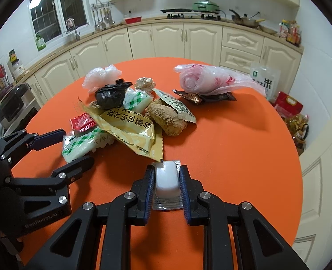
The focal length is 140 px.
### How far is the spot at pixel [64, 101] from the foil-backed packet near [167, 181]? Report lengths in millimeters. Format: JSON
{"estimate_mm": 300}

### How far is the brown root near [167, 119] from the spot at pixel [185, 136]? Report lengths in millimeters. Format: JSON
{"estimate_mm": 30}

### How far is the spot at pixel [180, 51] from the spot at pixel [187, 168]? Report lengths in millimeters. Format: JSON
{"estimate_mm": 1540}

